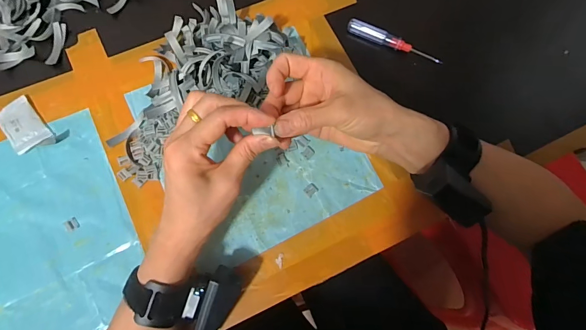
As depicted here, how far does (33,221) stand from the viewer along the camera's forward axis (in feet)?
1.22

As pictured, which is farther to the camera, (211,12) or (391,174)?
(211,12)

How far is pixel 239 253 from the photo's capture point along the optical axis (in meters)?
0.37

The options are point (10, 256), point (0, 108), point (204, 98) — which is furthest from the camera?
point (0, 108)

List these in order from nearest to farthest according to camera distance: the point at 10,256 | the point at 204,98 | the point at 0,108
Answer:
1. the point at 204,98
2. the point at 10,256
3. the point at 0,108

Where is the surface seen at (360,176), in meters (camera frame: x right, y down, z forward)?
(0.076, 0.013, 0.392)

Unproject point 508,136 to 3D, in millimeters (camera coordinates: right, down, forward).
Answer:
(301, -40, 487)

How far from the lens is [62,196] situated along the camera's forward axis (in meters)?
0.38

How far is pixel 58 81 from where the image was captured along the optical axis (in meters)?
0.41

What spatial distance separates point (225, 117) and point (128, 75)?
22.0 centimetres

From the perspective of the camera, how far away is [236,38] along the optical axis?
39.3 centimetres

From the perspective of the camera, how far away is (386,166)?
392mm

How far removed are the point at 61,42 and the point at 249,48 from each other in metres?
0.24

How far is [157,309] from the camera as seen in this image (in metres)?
0.28

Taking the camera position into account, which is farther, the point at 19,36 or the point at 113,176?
the point at 19,36

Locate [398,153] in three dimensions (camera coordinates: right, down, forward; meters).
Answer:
(0.101, -0.011, 0.331)

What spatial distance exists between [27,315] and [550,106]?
63.4cm

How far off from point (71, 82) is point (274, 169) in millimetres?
265

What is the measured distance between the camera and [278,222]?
376mm

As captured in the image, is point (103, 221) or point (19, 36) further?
point (19, 36)

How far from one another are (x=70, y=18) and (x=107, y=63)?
0.08 meters

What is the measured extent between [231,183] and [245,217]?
0.337 feet

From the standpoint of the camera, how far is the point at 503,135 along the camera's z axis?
495 millimetres
